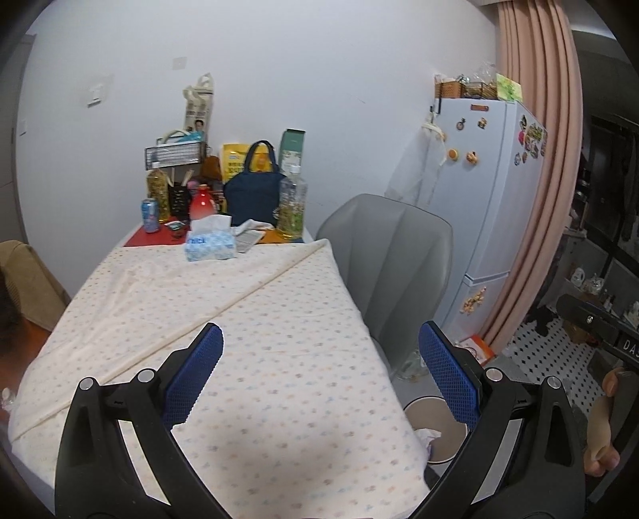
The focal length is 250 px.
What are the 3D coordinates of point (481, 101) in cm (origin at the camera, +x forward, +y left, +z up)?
(78.5, -75.4, 72.0)

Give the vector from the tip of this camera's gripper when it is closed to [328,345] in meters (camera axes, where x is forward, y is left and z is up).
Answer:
(0.283, -0.016, -0.123)

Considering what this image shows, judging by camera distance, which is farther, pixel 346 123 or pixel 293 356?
pixel 346 123

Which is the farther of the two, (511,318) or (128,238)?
(511,318)

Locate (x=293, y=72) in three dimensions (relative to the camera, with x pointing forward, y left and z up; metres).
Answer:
(0.889, 0.120, 0.838)

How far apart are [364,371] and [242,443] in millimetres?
221

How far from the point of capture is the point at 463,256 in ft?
3.424

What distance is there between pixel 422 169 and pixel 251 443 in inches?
55.01

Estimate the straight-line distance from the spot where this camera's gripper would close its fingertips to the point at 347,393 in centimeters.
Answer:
26.3

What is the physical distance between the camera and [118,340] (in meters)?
0.315

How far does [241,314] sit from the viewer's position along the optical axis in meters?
0.452

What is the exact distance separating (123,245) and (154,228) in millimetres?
136

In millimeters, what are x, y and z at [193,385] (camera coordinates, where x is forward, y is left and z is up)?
(76, 49, -50)

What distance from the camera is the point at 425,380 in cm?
113.9

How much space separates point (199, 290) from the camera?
1.609 feet

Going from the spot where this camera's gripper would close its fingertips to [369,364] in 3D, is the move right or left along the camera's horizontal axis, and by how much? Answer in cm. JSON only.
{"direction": "right", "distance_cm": 8.5}

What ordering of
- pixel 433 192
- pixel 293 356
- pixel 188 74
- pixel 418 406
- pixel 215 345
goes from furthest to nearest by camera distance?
pixel 433 192 → pixel 188 74 → pixel 418 406 → pixel 293 356 → pixel 215 345

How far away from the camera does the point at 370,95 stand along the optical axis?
1.022 metres

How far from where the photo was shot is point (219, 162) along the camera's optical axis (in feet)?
3.163

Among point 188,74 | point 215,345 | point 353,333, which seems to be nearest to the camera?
point 215,345

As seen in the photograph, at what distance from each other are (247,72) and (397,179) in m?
0.946

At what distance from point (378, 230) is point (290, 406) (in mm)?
648

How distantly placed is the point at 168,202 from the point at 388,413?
98.4 centimetres

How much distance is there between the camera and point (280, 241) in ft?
2.528

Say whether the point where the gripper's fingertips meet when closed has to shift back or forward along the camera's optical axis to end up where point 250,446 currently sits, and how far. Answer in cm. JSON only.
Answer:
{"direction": "forward", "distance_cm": 10.0}

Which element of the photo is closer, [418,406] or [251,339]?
[251,339]

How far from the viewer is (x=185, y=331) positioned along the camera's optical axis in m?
0.375
